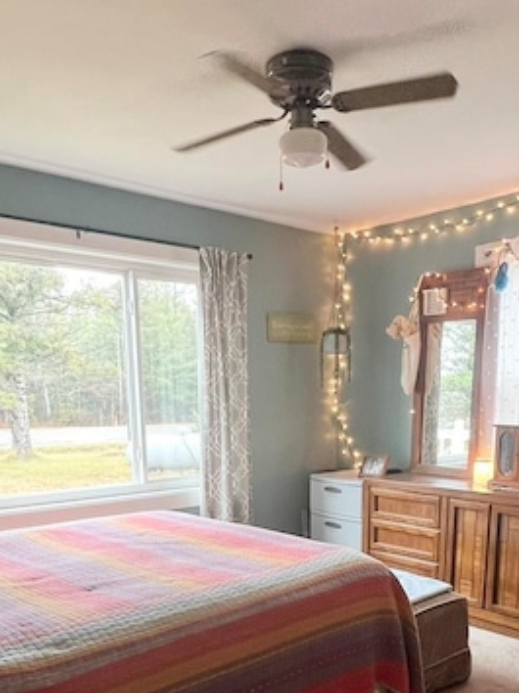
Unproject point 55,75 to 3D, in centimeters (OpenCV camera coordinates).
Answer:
(-74, -94, 292)

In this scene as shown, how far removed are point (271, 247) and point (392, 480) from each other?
1827 millimetres

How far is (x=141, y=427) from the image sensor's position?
433 cm

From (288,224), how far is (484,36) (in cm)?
259

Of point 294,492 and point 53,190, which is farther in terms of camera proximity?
point 294,492

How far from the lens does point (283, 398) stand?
4.93 m

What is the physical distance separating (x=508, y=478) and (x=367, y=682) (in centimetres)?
205

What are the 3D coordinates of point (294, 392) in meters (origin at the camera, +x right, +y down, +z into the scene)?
(0.27, 0.38, 5.00)

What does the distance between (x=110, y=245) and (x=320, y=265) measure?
166cm

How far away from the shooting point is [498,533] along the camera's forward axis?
11.8ft

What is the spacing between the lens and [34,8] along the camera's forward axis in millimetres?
2451

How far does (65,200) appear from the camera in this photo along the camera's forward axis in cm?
413

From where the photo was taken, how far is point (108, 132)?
11.4ft

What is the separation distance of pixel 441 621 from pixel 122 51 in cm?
250

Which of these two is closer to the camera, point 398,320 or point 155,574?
point 155,574

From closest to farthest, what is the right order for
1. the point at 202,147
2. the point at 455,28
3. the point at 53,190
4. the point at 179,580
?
the point at 179,580 → the point at 455,28 → the point at 202,147 → the point at 53,190

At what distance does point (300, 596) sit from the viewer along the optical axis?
2023 millimetres

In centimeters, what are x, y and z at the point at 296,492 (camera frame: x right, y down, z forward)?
(29, 112, 494)

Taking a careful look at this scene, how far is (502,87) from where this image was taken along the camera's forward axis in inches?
114

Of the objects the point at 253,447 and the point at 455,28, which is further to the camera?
the point at 253,447

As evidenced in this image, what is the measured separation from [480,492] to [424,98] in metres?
2.25

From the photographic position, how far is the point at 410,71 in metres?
2.79

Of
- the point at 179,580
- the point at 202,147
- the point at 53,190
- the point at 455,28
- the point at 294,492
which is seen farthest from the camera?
the point at 294,492
